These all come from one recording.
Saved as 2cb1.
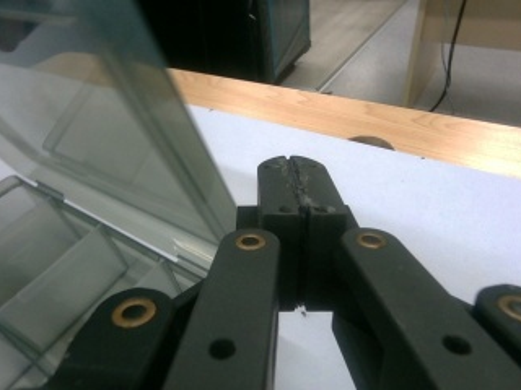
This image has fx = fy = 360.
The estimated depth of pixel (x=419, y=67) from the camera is 1.45 metres.
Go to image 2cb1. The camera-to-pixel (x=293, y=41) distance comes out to 1.81 metres.
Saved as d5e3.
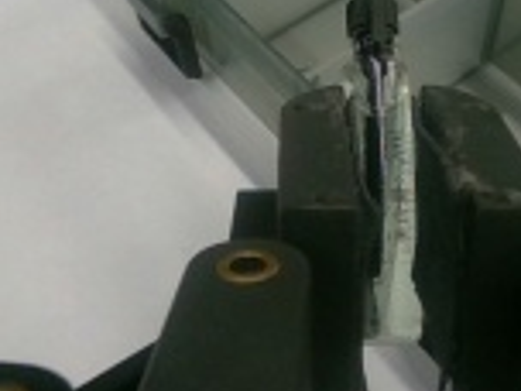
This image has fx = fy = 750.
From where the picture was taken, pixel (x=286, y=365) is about 0.06 metres away.
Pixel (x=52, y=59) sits 0.23 metres from the camera.
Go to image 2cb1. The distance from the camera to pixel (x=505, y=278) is 0.19 metres.
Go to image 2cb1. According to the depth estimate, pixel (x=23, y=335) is 0.17 metres from the camera.
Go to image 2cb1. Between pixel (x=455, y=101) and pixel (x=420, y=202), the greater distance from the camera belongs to pixel (x=455, y=101).
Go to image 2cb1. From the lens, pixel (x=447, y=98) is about 1.61 metres away.
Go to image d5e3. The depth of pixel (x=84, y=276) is 0.19 metres.
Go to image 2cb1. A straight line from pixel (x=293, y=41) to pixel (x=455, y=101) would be 0.83 metres long.
